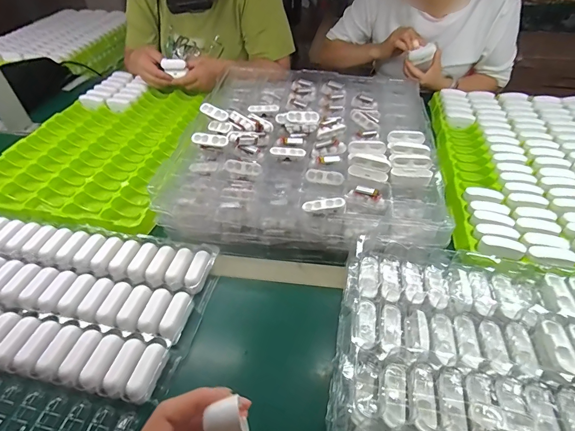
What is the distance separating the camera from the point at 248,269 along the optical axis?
53.1cm

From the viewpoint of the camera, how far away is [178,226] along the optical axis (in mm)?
537

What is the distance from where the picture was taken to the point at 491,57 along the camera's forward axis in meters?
0.853

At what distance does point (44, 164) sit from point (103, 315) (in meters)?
0.458

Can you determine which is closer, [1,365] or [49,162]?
[1,365]

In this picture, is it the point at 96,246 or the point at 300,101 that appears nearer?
the point at 96,246

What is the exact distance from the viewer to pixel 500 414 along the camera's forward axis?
0.345 metres

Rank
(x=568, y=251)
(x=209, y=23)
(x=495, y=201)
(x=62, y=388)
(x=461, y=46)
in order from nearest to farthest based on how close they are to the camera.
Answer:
(x=62, y=388), (x=568, y=251), (x=495, y=201), (x=461, y=46), (x=209, y=23)

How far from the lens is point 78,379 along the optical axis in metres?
0.398

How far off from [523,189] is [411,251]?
0.295 m

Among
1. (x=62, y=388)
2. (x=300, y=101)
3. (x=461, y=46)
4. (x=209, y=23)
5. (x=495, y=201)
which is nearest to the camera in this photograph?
(x=62, y=388)

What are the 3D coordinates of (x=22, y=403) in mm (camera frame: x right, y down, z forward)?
(-313, 222, 401)

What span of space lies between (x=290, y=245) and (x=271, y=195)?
0.092 meters

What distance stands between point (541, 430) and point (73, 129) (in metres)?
0.990

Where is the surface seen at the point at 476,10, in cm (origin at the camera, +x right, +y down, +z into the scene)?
(45.5, -49.3, 78.9)

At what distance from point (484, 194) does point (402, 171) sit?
0.178m

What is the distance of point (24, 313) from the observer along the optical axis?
1.505 ft

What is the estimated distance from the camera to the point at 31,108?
2.834 ft

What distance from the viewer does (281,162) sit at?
1.971 ft

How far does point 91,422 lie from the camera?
385mm

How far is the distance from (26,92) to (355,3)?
0.902 m

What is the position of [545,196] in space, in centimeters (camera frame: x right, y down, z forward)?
(46.8, -3.5, 59.1)

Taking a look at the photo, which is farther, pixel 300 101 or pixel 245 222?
pixel 300 101
